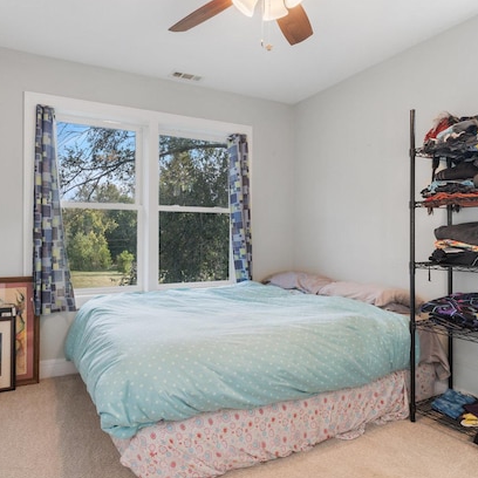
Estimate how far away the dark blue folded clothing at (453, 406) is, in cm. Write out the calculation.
Opposite edges: (435, 397), (465, 411)
Real span ≈ 21.4 cm
Span in the image = sqrt((465 - 435)^2 + (411 - 397)^2) = 33 px
Focal length ≈ 380 px
Depth = focal length * real span / span in the image = 380 * 21.4 / 33 = 246.4 cm
